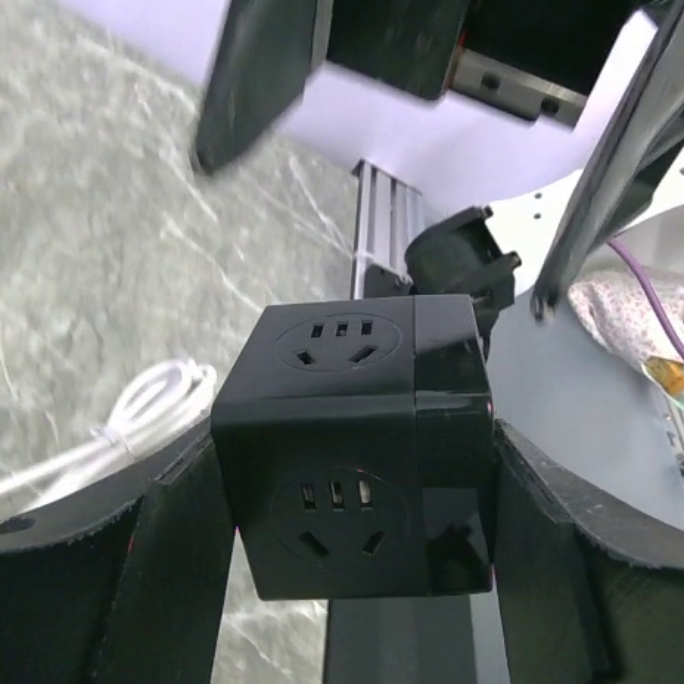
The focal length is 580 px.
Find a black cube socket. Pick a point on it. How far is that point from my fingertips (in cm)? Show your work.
Where the fingertips would meet: at (368, 426), depth ≈ 14.9 cm
Black cube socket: at (353, 412), depth ≈ 11.6 cm
Forward = object depth − fingertip depth = 11.6 − 14.9 = -3.3 cm
Right of the fingertips ≈ -0.2 cm
Down from the fingertips ≈ -0.7 cm
Total distance = √(forward² + right² + down²) = √((-3.3)² + (-0.2)² + (-0.7)²) = 3.4 cm
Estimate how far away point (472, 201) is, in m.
0.762
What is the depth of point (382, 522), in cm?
12.5
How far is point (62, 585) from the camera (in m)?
0.065
